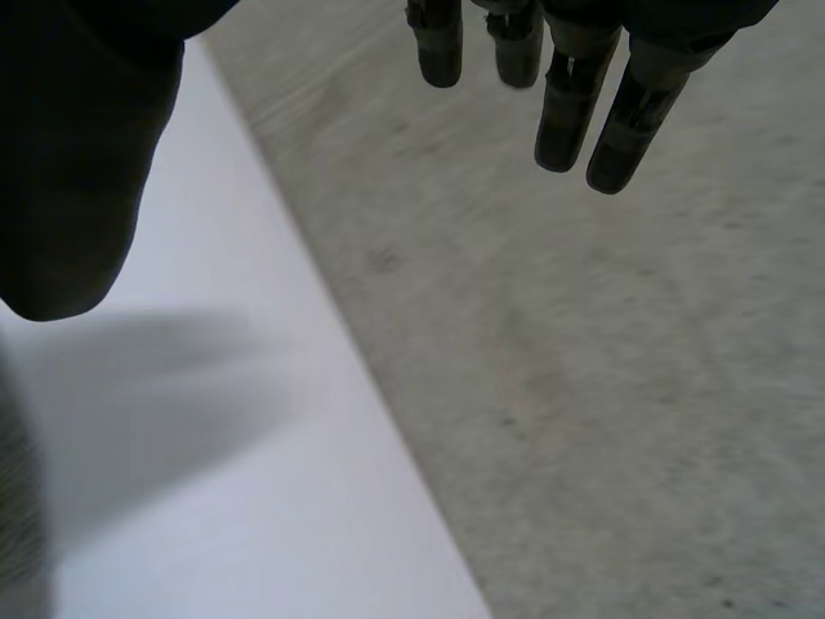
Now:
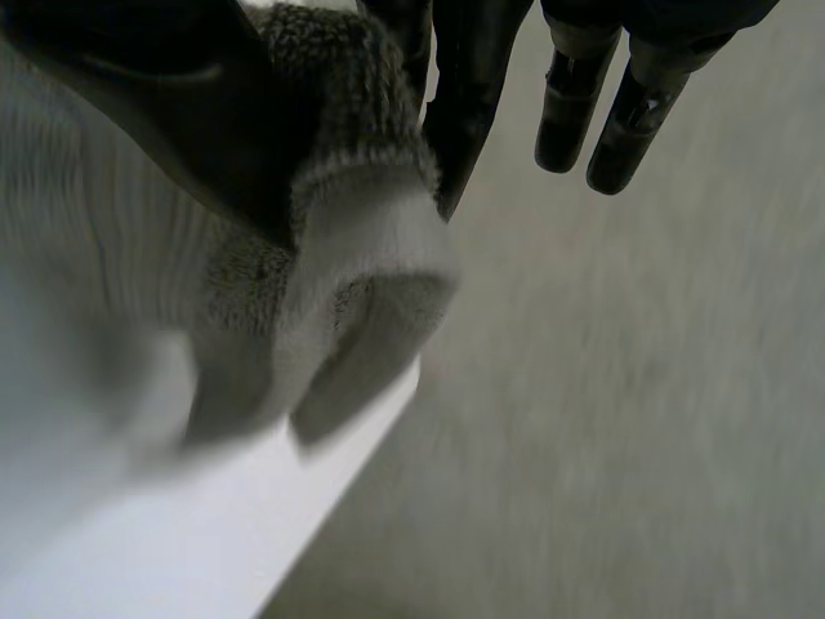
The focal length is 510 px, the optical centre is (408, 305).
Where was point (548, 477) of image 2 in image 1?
out of view
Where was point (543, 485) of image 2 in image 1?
out of view
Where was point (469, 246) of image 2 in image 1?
[552, 491]
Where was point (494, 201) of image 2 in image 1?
[572, 434]
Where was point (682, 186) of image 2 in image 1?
[801, 389]
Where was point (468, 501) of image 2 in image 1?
out of view
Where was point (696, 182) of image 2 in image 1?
[817, 382]
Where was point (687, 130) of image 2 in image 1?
[788, 326]
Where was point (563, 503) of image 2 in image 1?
out of view
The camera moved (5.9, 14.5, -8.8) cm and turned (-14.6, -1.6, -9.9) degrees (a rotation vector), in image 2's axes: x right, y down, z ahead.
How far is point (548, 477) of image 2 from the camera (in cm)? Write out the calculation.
In image 1: out of view, so can't triangulate
Depth ≈ 64.7 cm
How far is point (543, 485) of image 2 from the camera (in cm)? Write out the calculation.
In image 1: out of view, so can't triangulate
Depth ≈ 65.1 cm
